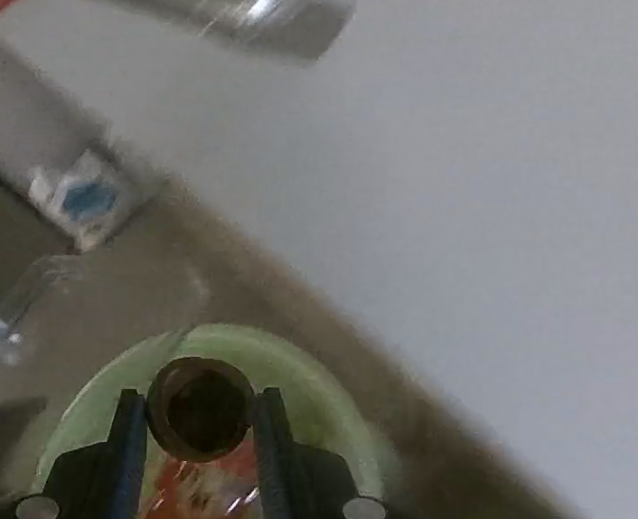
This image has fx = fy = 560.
Prompt: closer to camera: the point at 548,173 or the point at 14,369?
A. the point at 14,369
B. the point at 548,173
Response: B

Prompt: What's nearer the camera in this picture, the point at 441,117 or the point at 45,228?
A. the point at 45,228
B. the point at 441,117
Response: B

Prompt: Looking at this photo, what's the depth of the point at 154,238?
A. 2.97 m
B. 4.23 m
C. 2.09 m
D. 1.46 m
Response: D

Prompt: Depth to the point at 391,14, please.
A. 0.13 m
B. 0.26 m
C. 0.54 m
D. 0.06 m
Response: B

Prompt: Compute the depth of the point at 39,202 in camera coordinates.
A. 0.61 m
B. 0.91 m
C. 0.40 m
D. 1.37 m
Response: D

Prompt: If you stretched a string from the point at 441,117 straight to the point at 45,228, how long would it be?
A. 1.50 m
B. 6.00 m
C. 12.01 m
D. 3.00 m
Response: A

Prompt: How much distance lies between the point at 548,173 and the point at 14,369, point to point?
A. 1.57 m
B. 3.21 m
Response: A

